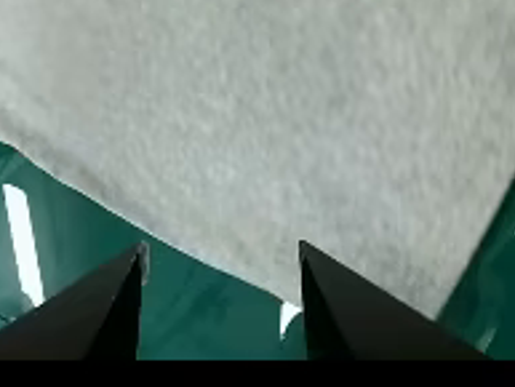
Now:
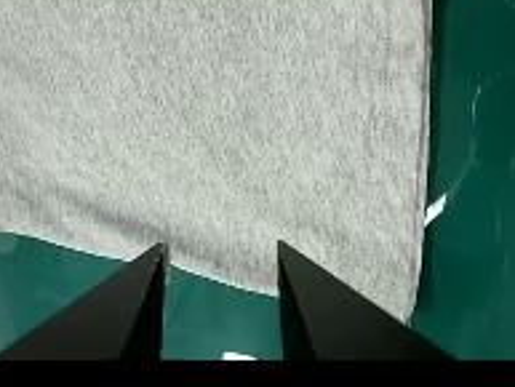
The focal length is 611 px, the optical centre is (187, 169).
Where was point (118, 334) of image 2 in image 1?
on the gripper
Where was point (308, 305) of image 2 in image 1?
on the gripper
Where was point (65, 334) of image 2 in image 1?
on the gripper
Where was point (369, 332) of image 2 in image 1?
on the gripper
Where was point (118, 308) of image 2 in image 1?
on the gripper
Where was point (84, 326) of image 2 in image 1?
on the gripper
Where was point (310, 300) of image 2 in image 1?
on the gripper
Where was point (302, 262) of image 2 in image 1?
on the gripper
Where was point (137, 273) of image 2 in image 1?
on the gripper
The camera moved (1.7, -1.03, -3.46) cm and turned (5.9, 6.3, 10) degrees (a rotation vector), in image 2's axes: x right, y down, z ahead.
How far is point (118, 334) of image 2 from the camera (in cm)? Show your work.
In image 1: it moves with the camera, so can't triangulate
Depth by eye ≈ 11.8 cm
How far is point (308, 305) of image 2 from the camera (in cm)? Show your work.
In image 1: it moves with the camera, so can't triangulate
Depth by eye ≈ 12.8 cm
